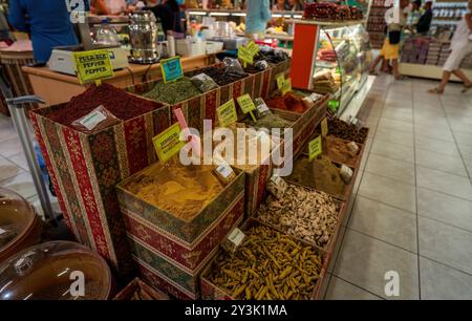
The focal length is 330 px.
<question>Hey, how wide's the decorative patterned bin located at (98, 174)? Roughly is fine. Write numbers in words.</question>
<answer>thirty-seven centimetres</answer>
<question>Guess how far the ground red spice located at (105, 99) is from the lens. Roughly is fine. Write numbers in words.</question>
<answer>one hundred twenty-one centimetres</answer>
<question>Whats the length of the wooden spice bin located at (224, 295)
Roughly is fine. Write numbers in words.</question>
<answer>forty-five centimetres</answer>
